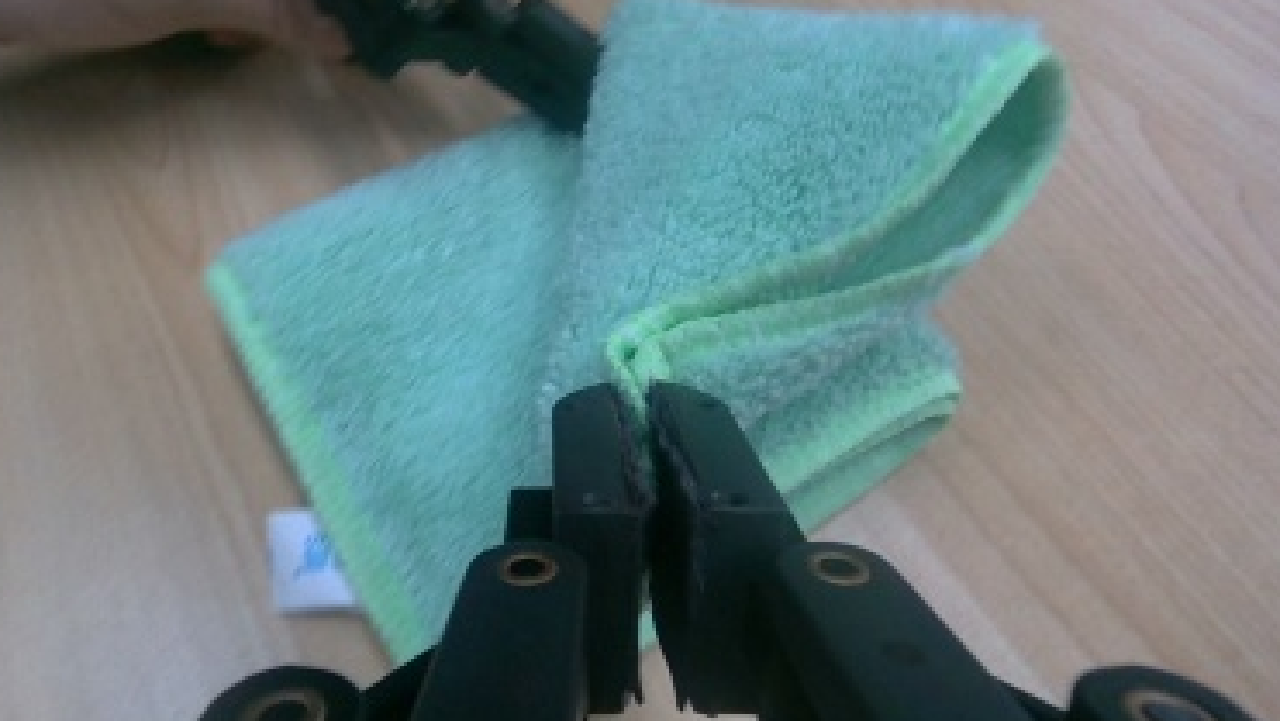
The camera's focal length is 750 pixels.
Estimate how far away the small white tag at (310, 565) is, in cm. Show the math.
Physical size ≈ 2.1 cm
Endpoints: (308, 513), (313, 610)
Size in the image = √((313 - 308)² + (610 - 513)²) = 97 px
Depth = focal length · physical size / size in the image = 750 · 2.1 / 97 = 16.2 cm
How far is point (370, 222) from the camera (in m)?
0.177
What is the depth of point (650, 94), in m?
0.136
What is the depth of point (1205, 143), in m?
0.190
